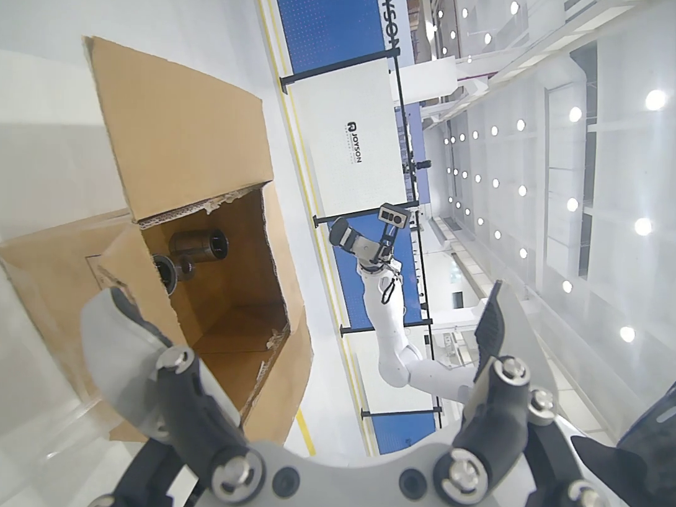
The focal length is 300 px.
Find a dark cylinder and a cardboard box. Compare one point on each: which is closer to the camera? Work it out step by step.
Dark cylinder: at (199, 244), depth ≈ 43.1 cm
Cardboard box: at (188, 137), depth ≈ 25.7 cm
Depths: 25.7 < 43.1
Closer to the camera: cardboard box
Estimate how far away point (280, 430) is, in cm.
39.5
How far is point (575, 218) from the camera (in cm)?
530.9
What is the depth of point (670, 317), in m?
3.795
